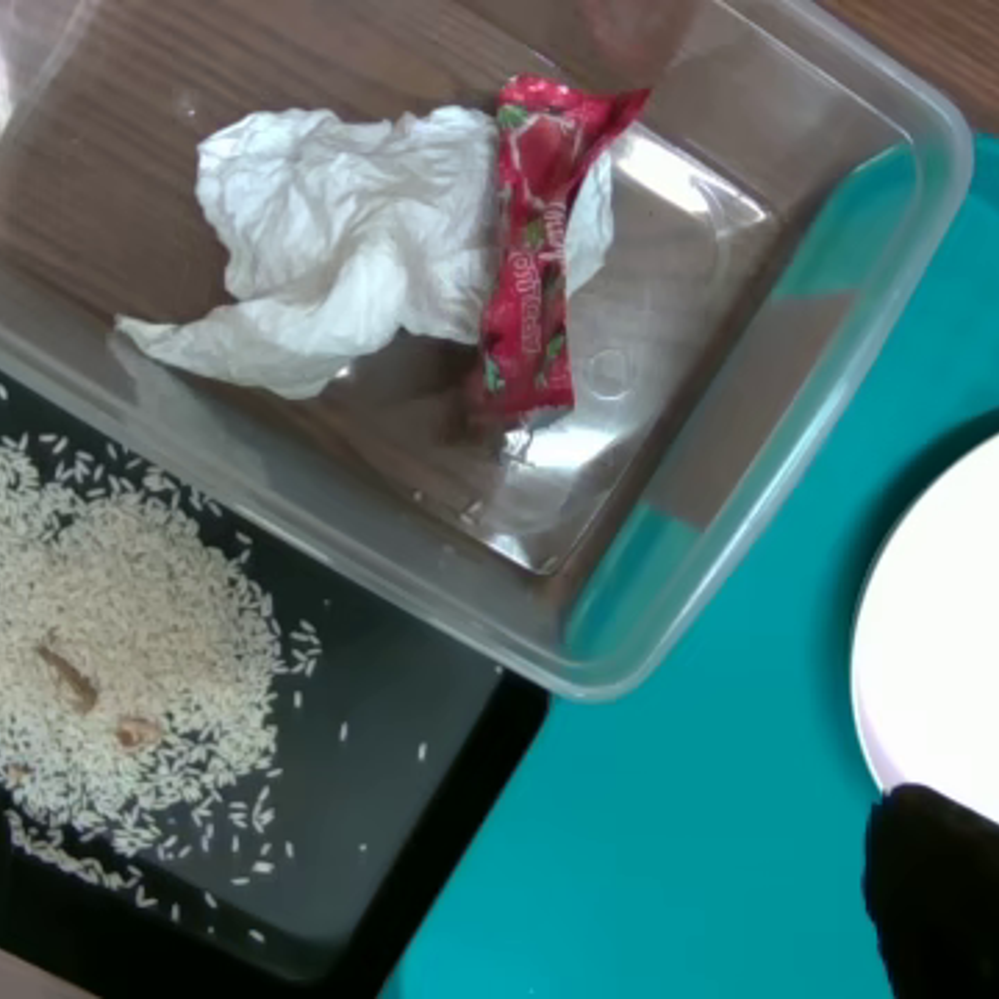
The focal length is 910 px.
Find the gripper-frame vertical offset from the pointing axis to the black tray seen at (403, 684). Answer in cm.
14.0 cm down.
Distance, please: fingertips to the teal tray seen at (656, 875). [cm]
~29.4 cm.
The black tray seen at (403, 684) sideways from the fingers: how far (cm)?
1.5 cm left.
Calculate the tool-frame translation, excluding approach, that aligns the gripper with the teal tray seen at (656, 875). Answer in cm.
8.4 cm right, then 21.5 cm down.
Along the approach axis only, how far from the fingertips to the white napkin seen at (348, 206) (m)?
~0.222 m.
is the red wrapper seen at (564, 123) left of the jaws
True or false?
False.
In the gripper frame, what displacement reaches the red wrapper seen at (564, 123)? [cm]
4.1 cm right, then 5.4 cm up, then 25.3 cm forward.
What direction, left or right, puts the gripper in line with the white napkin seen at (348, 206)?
Left.
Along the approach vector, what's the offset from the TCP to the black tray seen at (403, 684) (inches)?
~8.1 in.
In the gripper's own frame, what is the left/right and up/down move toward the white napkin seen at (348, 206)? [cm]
2.9 cm left, then 3.2 cm up.
